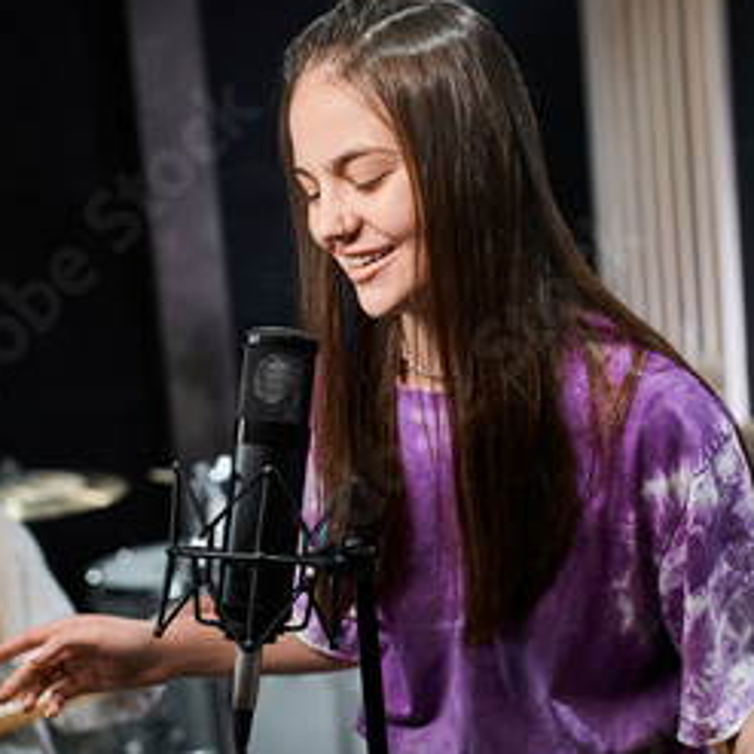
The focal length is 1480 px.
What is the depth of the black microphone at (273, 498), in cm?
121.0
